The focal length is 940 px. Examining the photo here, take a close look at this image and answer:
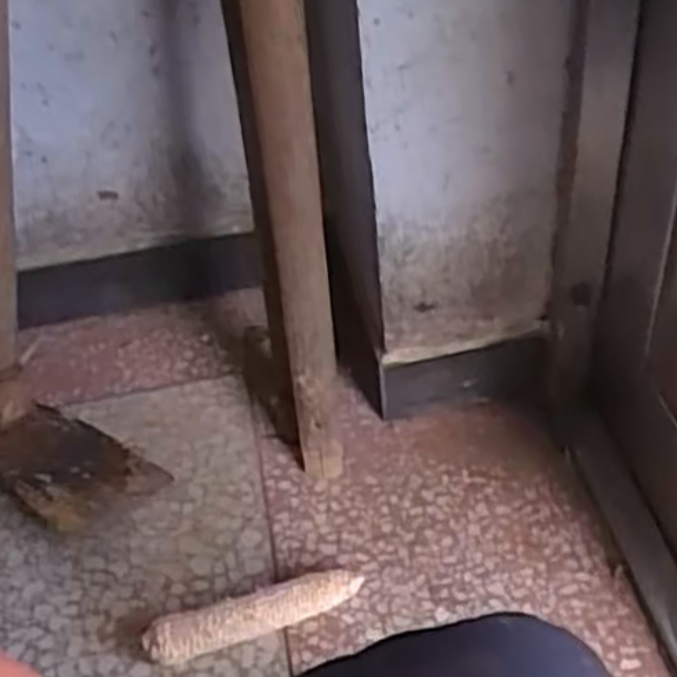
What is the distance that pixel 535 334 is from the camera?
109.7 cm

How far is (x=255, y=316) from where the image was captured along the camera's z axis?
4.389 ft

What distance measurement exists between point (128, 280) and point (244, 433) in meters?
0.320

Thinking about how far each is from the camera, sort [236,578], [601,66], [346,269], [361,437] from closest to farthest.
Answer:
[601,66] < [236,578] < [361,437] < [346,269]

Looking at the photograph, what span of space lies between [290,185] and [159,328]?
411 mm

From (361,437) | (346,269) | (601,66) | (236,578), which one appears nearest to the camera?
(601,66)

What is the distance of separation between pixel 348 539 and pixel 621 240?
1.451 ft

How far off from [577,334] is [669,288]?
5.10 inches

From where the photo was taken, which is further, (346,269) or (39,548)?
(346,269)

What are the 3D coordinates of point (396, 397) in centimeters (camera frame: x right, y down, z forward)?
(7.0, 7.1, 113.5)

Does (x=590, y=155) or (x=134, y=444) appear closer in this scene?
(x=590, y=155)

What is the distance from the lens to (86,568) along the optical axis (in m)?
1.015

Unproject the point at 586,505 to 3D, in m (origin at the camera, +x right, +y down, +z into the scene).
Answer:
(0.269, 0.181, 1.016)

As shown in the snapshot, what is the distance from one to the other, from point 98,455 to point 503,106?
615 millimetres

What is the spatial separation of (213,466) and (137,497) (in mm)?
91

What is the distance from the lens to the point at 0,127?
0.895 m

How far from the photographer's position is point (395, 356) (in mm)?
1075

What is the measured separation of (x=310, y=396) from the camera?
1.016m

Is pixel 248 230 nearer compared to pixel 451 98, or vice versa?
pixel 451 98

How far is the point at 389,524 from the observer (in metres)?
1.030

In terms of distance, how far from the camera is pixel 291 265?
0.939 metres

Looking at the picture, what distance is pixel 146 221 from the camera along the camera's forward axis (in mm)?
1260

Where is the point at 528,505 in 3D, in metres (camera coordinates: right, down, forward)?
(0.210, 0.184, 1.033)
